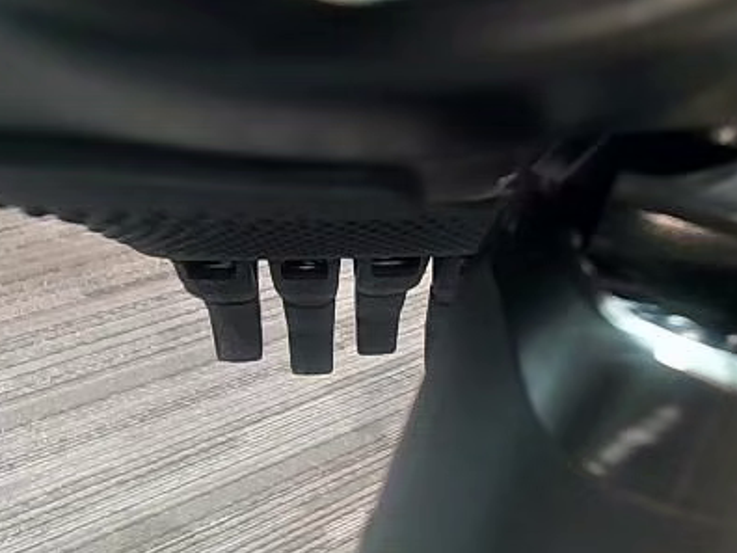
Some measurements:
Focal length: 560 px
Prompt: I need to know if the point at (250, 403) is closer than 100 cm to the camera. Write 1 for yes and 0 for no.
Response: 1

Prompt: I need to know if the point at (26, 544) is closer than 24 cm to the camera. Write 1 for yes and 0 for no.
Response: 0

Prompt: I need to know if the point at (609, 215) is closer than 8 cm to the camera. Write 1 for yes and 0 for no.
Response: 1

Prompt: I need to know if the point at (706, 166) is closer than 10 cm to the camera. Write 1 for yes and 0 for no.
Response: 1

